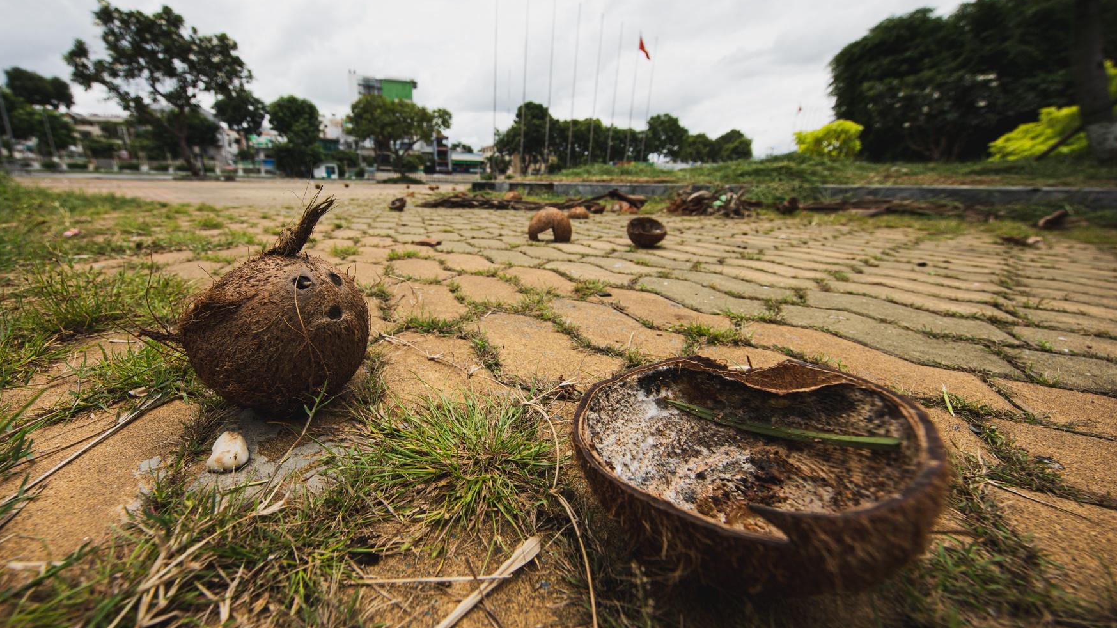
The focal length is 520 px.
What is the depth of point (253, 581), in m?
0.153
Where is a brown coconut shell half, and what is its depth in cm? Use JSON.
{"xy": [761, 477], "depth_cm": 18.1}
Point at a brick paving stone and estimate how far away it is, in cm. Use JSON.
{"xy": [876, 364], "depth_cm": 28.3}
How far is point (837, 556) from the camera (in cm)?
12.0
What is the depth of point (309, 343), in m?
0.206
